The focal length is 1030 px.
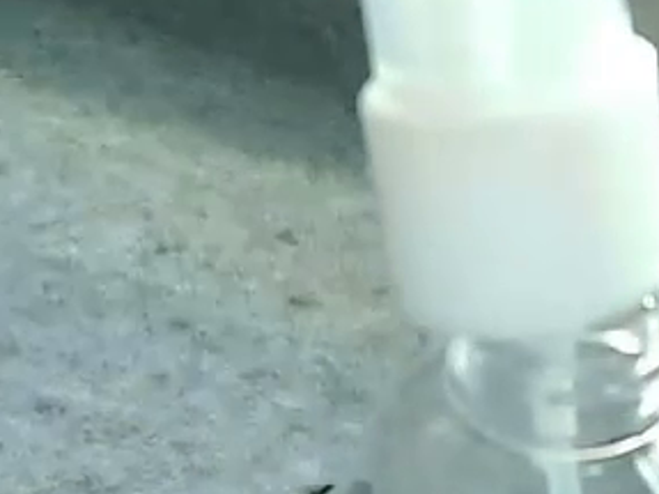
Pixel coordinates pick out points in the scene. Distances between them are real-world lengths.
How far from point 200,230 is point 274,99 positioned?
78 millimetres

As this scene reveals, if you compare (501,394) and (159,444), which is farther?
(159,444)

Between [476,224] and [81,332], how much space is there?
213mm

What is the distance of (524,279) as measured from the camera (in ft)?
0.254

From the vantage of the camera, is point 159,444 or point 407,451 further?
point 159,444

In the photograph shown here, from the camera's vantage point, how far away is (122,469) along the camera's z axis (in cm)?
24.3

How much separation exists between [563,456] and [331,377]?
18.4 centimetres

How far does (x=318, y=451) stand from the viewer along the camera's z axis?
0.252 m

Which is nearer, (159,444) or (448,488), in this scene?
(448,488)

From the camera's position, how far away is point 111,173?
1.075 feet

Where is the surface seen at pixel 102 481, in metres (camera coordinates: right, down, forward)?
(-0.050, 0.052, 0.240)

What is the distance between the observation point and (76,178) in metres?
0.323

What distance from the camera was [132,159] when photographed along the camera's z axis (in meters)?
0.334

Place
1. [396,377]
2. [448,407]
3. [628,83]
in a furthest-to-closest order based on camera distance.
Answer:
[396,377]
[448,407]
[628,83]

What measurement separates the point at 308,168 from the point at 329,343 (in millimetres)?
80

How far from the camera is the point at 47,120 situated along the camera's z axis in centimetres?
34.3

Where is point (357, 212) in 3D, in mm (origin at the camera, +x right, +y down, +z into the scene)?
(9, -11, 329)

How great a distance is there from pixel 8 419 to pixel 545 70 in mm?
206

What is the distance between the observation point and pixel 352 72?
39.3 cm

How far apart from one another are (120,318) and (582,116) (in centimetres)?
22.1

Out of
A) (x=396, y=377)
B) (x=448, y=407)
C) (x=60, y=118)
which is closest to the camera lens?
(x=448, y=407)

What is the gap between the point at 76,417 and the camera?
9.97 inches

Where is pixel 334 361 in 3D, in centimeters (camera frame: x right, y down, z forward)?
(0.1, 3.0, 27.7)
